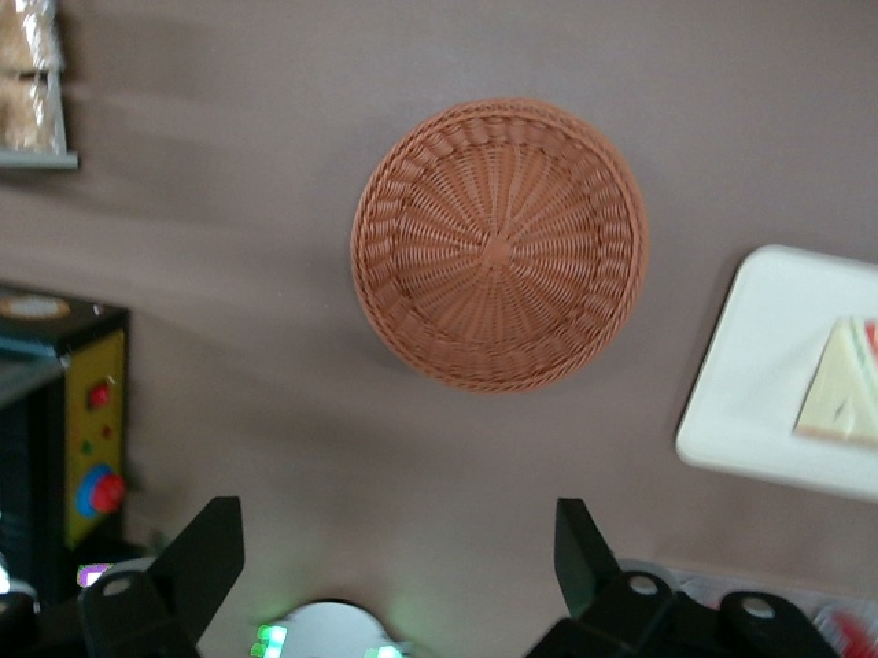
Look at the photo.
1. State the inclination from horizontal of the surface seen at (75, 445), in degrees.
90
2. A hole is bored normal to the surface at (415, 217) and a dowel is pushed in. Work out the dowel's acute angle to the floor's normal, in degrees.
3
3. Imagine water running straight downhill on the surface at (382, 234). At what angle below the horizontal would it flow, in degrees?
54
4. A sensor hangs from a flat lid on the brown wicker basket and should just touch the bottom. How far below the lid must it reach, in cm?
4.4
